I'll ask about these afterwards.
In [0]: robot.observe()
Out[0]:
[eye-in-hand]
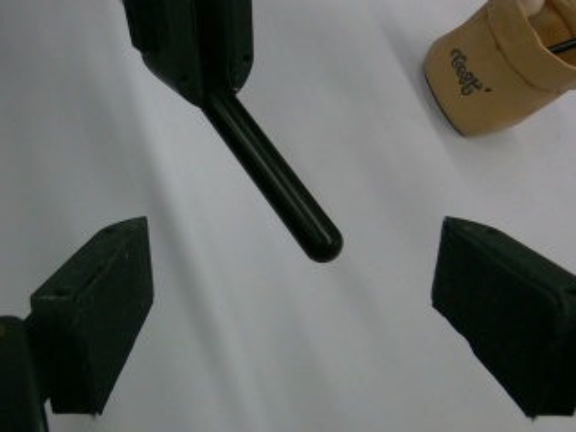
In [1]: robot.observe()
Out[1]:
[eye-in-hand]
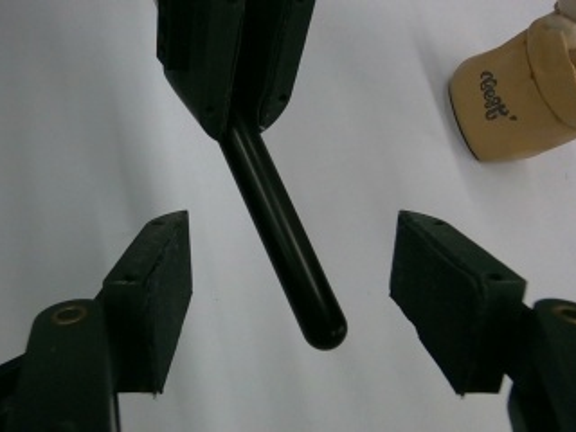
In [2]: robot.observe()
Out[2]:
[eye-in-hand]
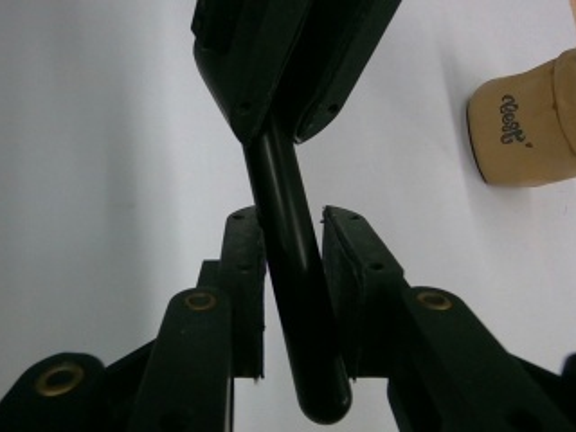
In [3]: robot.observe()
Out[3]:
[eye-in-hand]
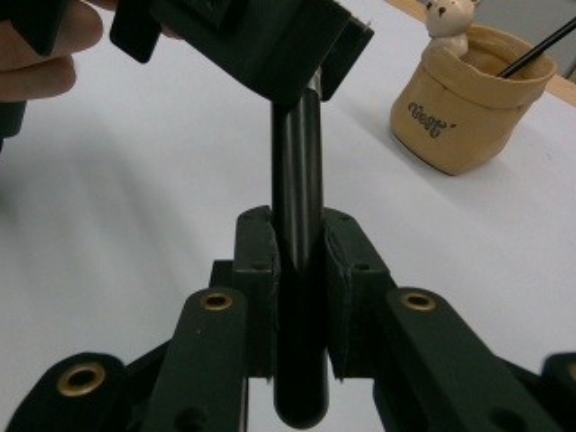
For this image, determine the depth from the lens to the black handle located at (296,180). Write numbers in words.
eight centimetres
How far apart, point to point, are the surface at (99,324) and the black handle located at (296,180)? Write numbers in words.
fifteen centimetres
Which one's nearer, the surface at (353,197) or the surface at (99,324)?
the surface at (99,324)
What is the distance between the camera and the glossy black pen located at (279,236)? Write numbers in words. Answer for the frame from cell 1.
eleven centimetres
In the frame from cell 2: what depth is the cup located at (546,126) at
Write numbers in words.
twenty-five centimetres
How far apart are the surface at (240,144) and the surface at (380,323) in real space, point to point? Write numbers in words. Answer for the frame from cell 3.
twenty-four centimetres
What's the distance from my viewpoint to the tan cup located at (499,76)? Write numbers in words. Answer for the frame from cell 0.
twenty-five centimetres
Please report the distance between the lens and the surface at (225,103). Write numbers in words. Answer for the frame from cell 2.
eight centimetres
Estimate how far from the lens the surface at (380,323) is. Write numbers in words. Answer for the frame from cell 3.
seven centimetres
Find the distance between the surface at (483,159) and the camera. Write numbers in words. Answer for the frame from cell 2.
twenty-eight centimetres
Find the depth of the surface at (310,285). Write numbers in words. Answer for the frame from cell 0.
twenty-two centimetres
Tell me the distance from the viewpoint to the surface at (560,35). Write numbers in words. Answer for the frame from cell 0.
twenty-seven centimetres
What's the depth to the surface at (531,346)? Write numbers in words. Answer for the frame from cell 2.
twenty-eight centimetres
